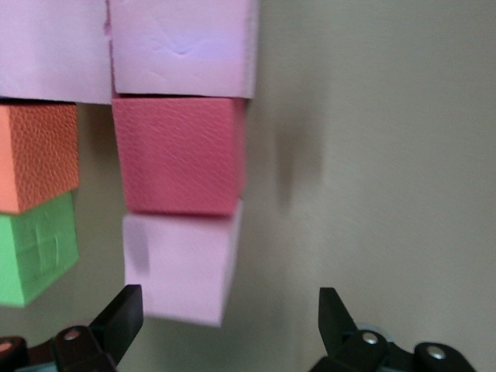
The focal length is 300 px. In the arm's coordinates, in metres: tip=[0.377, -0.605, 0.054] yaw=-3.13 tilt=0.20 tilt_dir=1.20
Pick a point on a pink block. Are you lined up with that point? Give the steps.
Pink block: at (180, 257)
Spot straight below the gripper: (242, 248)
Error right in the picture ≈ -0.029 m
Error up in the picture ≈ 0.023 m (measured in the arm's xy plane; from this camera angle, the point appears below the landing spot)
Picture right, in the arm's axes = (cos(yaw), sin(yaw)) = (cos(-3.13), sin(-3.13)) = (-1.000, -0.012)
Picture up, in the arm's axes = (-sin(yaw), cos(yaw)) = (0.012, -1.000)
Move = error right × picture right + error up × picture up = -0.029 × (-1.000, -0.012) + 0.023 × (0.012, -1.000) = (0.029, -0.023) m
Goal = tip + move = (0.377, -0.605) + (0.029, -0.023) = (0.406, -0.628) m
Length of the move = √(0.029² + (-0.023)²) = 0.037 m
Lined up (within 0.02 m)? 0.037 ≥ 0.02, so no
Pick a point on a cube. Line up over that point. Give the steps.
Cube: at (39, 244)
Spot straight below the gripper: (242, 248)
Error right in the picture ≈ -0.129 m
Error up in the picture ≈ 0.020 m
Picture right, in the arm's axes = (cos(yaw), sin(yaw)) = (cos(-3.13), sin(-3.13)) = (-1.000, -0.012)
Picture up, in the arm's axes = (-sin(yaw), cos(yaw)) = (0.012, -1.000)
Move = error right × picture right + error up × picture up = -0.129 × (-1.000, -0.012) + 0.020 × (0.012, -1.000) = (0.129, -0.018) m
Goal = tip + move = (0.377, -0.605) + (0.129, -0.018) = (0.506, -0.623) m
Length of the move = √(0.129² + (-0.018)²) = 0.130 m
Lined up before moving (within 0.02 m)? 0.130 ≥ 0.02, so no
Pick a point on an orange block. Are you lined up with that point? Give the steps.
Orange block: at (39, 132)
Spot straight below the gripper: (242, 248)
Error right in the picture ≈ -0.114 m
Error up in the picture ≈ 0.092 m
Picture right, in the arm's axes = (cos(yaw), sin(yaw)) = (cos(-3.13), sin(-3.13)) = (-1.000, -0.012)
Picture up, in the arm's axes = (-sin(yaw), cos(yaw)) = (0.012, -1.000)
Move = error right × picture right + error up × picture up = -0.114 × (-1.000, -0.012) + 0.092 × (0.012, -1.000) = (0.115, -0.091) m
Goal = tip + move = (0.377, -0.605) + (0.115, -0.091) = (0.492, -0.696) m
Length of the move = √(0.115² + (-0.091)²) = 0.147 m
Lined up (within 0.02 m)? 0.147 ≥ 0.02, so no
